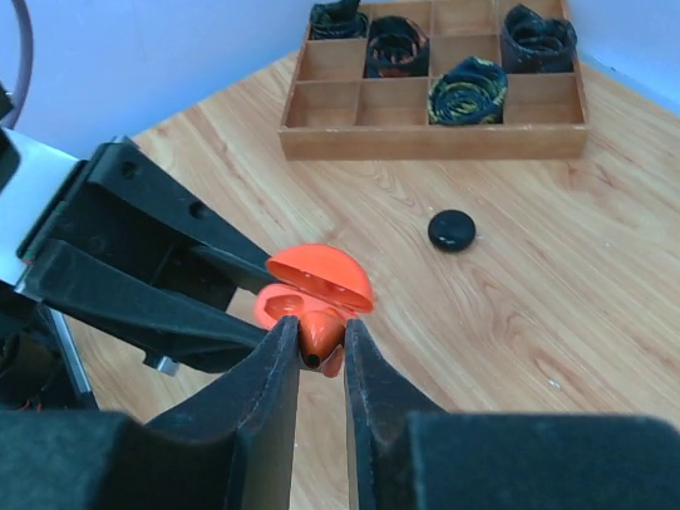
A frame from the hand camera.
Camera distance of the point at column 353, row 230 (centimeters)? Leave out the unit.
54
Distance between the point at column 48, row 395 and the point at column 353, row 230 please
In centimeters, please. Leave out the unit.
34
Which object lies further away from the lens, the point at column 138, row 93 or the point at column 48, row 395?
point at column 138, row 93
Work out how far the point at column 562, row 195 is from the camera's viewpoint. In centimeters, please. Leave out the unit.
53
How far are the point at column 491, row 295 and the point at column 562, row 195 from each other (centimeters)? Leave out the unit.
15
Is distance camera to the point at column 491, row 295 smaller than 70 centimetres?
Yes
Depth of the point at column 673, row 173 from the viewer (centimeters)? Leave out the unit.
53
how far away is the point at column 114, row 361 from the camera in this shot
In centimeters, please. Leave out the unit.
49
